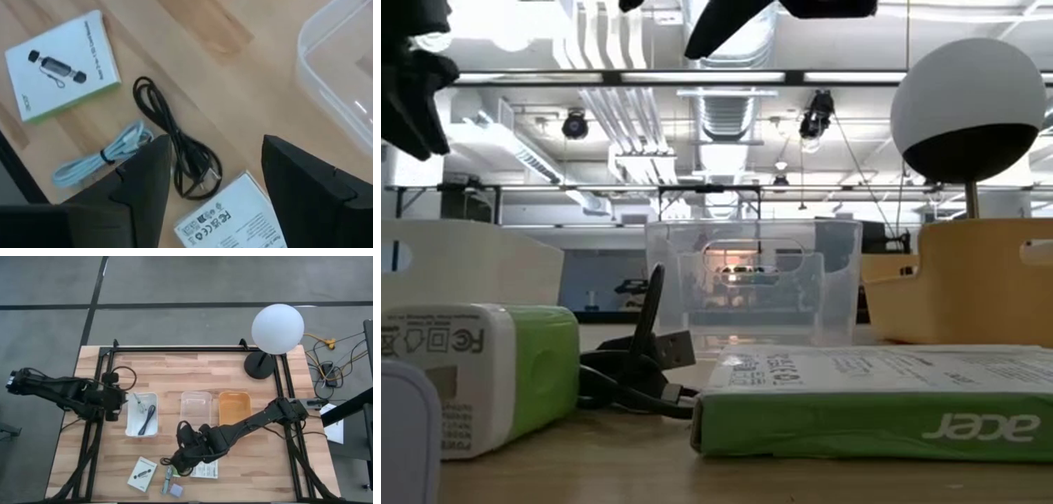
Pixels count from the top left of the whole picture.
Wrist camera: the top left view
Prompt: Gripper-to-white printed packet seen at x=235, y=217 alignment offset, please.
A. 0.02 m left / 0.12 m up
B. 0.02 m left / 0.12 m down
C. 0.02 m right / 0.12 m up
D. 0.02 m right / 0.12 m down
Response: D.

Prompt: Say whether the green-edged card seen at x=65, y=59 is less than 0.41 m from the pincer tips.
A. Yes
B. No
Response: A.

Prompt: Robot, how far forward along the gripper's pointing direction is the white printed packet seen at x=235, y=217 from your fingertips?
A. 0.05 m
B. 0.09 m
C. 0.02 m
D. 0.18 m
Response: B.

